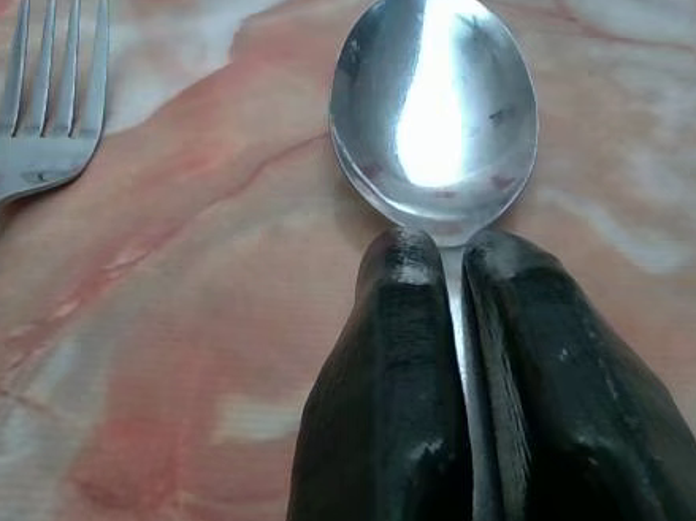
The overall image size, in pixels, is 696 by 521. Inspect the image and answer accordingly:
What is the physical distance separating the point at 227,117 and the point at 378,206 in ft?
0.153

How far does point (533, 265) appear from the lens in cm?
8.4

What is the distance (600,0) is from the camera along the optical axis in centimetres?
18.9

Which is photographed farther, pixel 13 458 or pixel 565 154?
pixel 565 154

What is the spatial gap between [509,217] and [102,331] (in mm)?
81

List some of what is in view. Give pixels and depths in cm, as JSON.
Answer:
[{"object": "spoon", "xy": [435, 108], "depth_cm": 13.3}]

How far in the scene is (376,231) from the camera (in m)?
0.128

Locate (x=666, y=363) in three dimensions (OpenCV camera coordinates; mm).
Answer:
(55, 18, 109)

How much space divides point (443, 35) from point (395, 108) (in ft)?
0.067

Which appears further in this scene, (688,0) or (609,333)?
(688,0)

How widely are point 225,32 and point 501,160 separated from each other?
91 millimetres

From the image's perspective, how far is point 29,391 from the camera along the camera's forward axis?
0.110 meters

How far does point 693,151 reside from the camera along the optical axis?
0.144 metres

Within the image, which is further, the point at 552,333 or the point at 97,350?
the point at 97,350

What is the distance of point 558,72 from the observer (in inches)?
6.38

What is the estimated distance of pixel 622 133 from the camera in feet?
0.479

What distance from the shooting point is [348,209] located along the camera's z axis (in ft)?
0.431

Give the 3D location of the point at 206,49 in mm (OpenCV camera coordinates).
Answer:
(-38, -57, 171)
